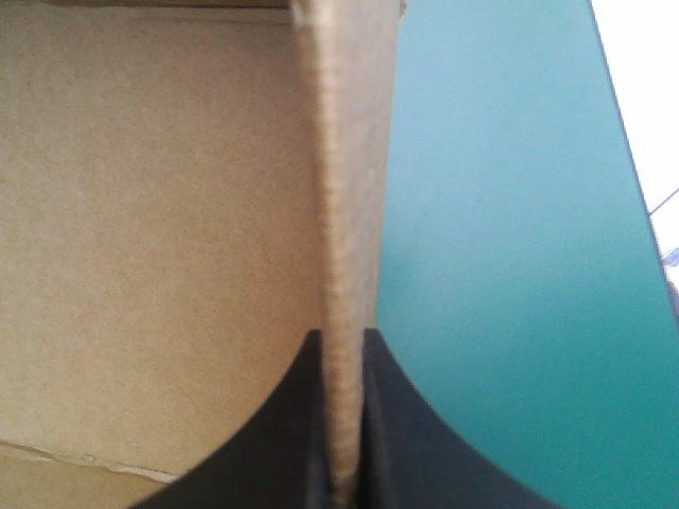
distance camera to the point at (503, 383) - 10.4 in
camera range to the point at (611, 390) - 10.5 in
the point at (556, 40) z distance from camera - 10.0 in
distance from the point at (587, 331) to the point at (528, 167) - 3.5 in
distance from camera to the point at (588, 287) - 10.4 in
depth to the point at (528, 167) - 10.1 in
